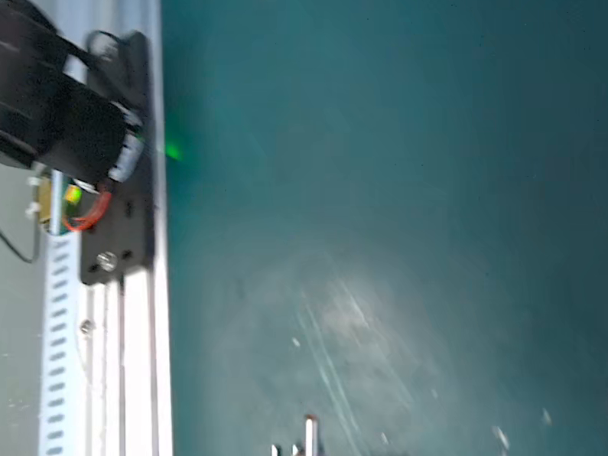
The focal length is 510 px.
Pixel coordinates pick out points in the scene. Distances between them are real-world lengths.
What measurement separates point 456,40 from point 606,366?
0.608ft

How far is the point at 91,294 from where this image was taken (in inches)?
15.88

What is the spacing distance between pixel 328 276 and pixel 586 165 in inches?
5.66

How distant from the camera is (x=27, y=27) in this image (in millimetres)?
311

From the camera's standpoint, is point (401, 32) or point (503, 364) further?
point (401, 32)

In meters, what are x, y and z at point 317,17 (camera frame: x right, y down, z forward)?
(0.010, -0.135, 0.369)

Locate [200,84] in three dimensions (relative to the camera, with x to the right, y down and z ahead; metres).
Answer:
(-0.080, -0.103, 0.409)

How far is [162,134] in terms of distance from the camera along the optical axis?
1.364ft

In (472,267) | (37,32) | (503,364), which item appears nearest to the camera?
(503,364)

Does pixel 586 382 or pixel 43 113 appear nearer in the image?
pixel 586 382

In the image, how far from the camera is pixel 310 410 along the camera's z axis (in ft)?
0.938

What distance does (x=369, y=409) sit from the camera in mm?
270

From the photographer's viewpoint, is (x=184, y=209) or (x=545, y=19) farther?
(x=184, y=209)

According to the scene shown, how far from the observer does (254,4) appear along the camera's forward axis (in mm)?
405

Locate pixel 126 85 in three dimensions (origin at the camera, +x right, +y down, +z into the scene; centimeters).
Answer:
(-14.4, -10.7, 42.7)

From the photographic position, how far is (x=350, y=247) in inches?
11.97

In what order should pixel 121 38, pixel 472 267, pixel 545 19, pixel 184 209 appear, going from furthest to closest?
pixel 121 38, pixel 184 209, pixel 545 19, pixel 472 267

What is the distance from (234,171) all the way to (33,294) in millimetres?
219

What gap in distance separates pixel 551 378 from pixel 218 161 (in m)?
0.252

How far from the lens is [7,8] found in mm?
304

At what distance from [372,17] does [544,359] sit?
0.224 metres

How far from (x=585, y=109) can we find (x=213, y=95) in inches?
9.92

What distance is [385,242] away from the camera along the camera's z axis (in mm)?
294
